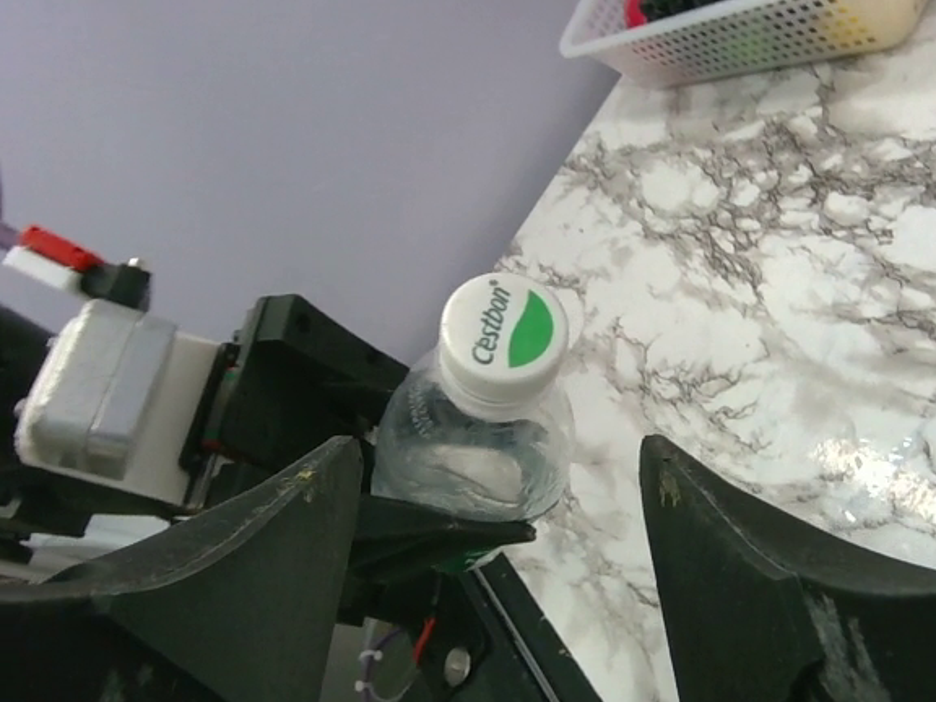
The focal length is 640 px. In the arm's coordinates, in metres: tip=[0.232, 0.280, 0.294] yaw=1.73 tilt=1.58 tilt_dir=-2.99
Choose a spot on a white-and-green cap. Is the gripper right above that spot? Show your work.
White-and-green cap: pixel (504, 340)
Spot straight below the gripper: (909, 679)
Error right in the image: about 0.009 m, after correcting for the viewing angle (in raw pixels, the point is left of the landing spot)
Error up in the image: about 0.024 m
Image right, in the arm's axes = (cos(yaw), sin(yaw)) = (cos(1.73), sin(1.73)) = (-0.159, 0.987)
Image up, in the arm's axes = (-sin(yaw), cos(yaw)) = (-0.987, -0.159)
Move = error right * image right + error up * image up = 0.009 * (-0.159, 0.987) + 0.024 * (-0.987, -0.159) = (-0.025, 0.005) m
New position = tip + move = (0.232, 0.280) + (-0.025, 0.005) = (0.207, 0.285) m
Distance to move = sqrt((-0.025)^2 + 0.005^2) = 0.025 m
Lined up (within 0.02 m)? 0.025 >= 0.02, so no
